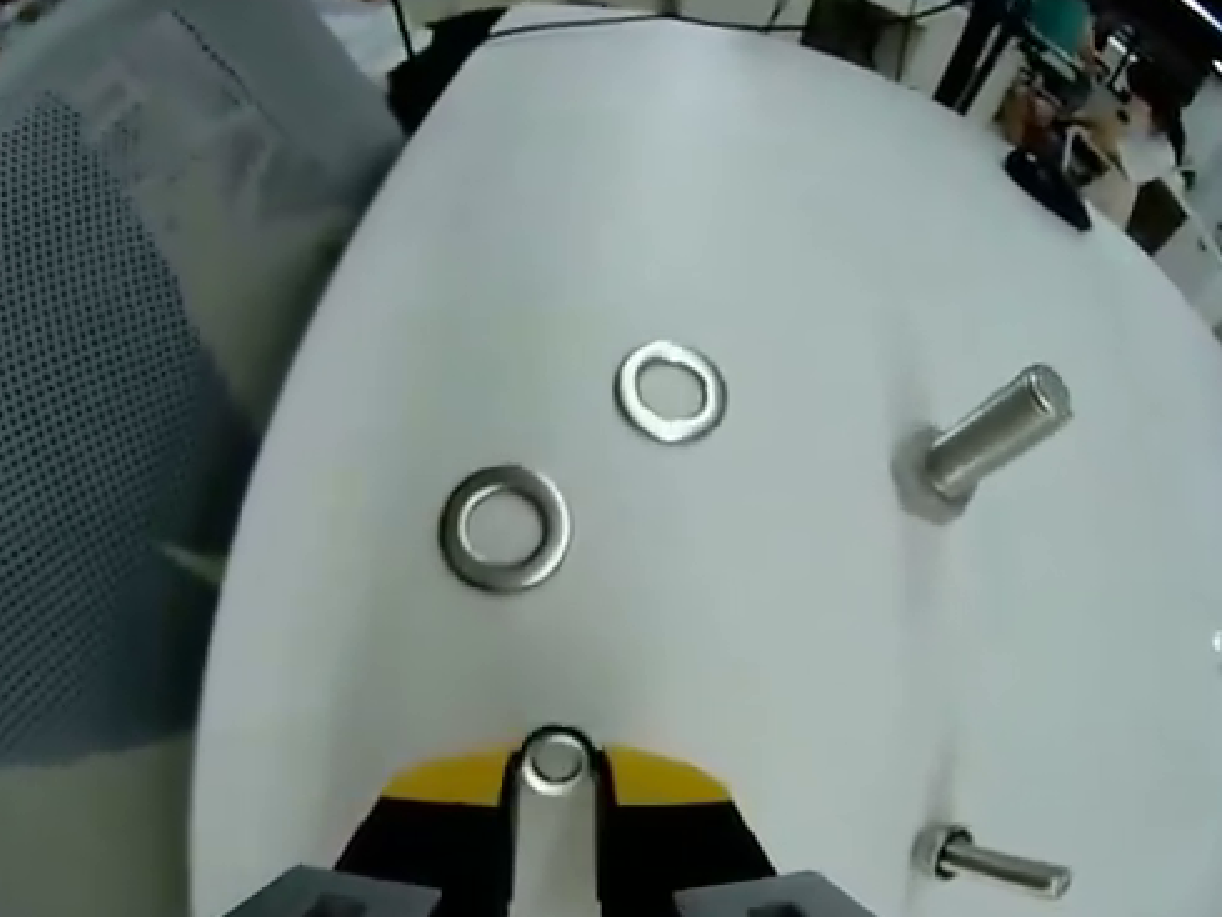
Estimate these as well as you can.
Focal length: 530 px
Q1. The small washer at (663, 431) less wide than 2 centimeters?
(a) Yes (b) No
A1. (b) No

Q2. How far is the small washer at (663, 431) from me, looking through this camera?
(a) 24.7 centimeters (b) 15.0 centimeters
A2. (b) 15.0 centimeters

